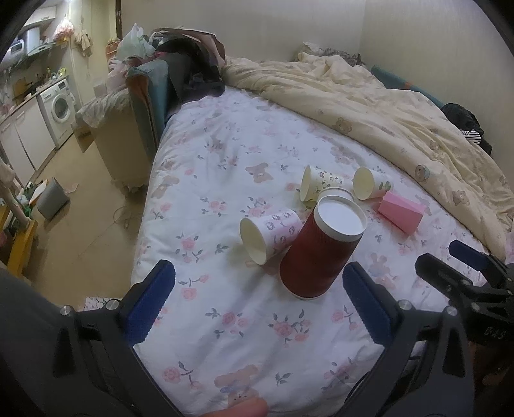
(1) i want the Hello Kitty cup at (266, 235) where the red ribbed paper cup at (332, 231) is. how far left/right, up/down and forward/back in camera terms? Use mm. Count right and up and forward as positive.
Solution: [+59, +13, -69]
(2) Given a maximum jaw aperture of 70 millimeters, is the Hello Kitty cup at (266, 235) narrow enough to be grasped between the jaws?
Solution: yes
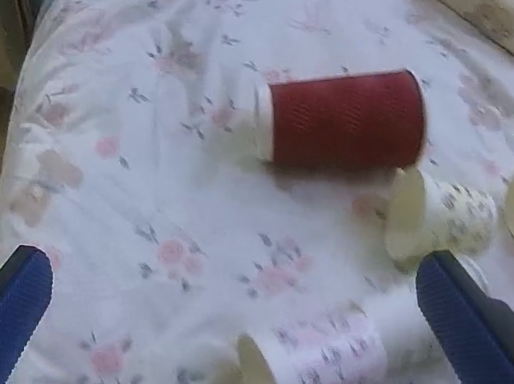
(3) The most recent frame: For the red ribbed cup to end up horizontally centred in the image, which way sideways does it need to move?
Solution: left
